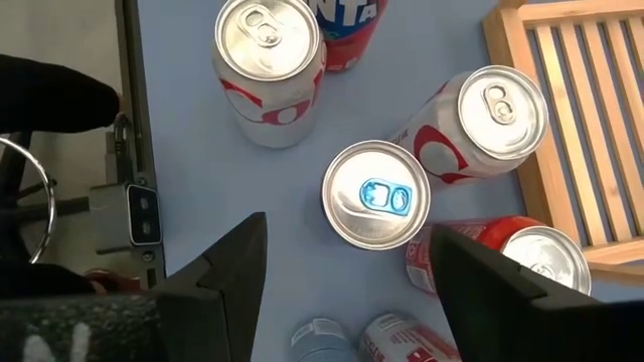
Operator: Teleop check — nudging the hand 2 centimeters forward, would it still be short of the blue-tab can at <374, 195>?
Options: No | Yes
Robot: Yes
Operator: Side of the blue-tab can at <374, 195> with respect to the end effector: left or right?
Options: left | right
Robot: right
